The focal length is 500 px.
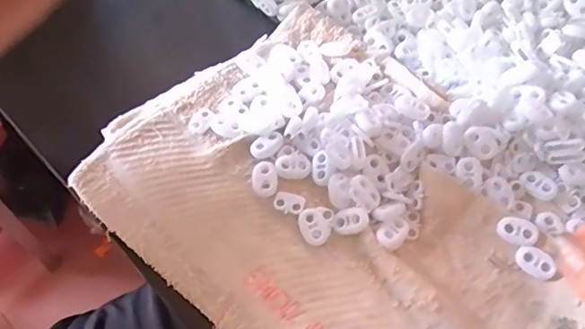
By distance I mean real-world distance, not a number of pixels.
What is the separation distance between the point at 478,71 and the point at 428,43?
0.043 metres

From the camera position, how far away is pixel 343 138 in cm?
30.6

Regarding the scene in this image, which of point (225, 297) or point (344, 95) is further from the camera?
point (344, 95)

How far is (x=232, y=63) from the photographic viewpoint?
0.348m

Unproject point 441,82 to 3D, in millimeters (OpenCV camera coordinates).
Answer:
(103, -57, 347)

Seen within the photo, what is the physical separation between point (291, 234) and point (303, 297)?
38mm

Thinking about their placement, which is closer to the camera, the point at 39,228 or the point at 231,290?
the point at 231,290

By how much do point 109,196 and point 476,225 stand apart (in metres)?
0.221

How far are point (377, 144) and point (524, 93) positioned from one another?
0.334 ft

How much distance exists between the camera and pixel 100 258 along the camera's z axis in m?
1.066

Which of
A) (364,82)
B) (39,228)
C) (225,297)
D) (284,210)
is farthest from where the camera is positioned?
(39,228)

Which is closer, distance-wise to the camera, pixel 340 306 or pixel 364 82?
pixel 340 306

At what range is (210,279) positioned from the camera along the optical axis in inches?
10.83

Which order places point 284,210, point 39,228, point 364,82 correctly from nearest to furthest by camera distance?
point 284,210 → point 364,82 → point 39,228

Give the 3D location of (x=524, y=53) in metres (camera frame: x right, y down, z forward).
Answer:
(0.158, -0.075, 0.341)

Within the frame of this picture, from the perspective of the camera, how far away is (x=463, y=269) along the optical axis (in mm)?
290

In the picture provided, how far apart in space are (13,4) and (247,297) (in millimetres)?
178

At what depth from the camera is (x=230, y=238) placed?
11.34 inches

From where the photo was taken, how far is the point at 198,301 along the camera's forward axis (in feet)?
0.893

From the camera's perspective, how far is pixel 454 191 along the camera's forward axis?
0.971ft

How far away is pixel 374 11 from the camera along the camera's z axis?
380mm

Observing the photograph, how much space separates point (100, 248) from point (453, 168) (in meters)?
0.928

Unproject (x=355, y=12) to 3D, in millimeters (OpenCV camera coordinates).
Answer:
(48, -116, 383)
